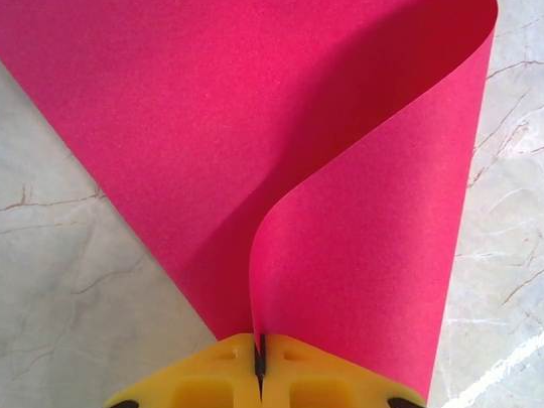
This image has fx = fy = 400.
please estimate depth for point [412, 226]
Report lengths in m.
Maybe 0.098 meters.
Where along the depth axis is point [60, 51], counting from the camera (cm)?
Its depth is about 7.9 centimeters.
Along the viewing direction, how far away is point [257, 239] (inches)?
It's roughly 3.6 inches from the lens.
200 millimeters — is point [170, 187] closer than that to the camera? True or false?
true
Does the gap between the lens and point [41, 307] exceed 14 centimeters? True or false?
false
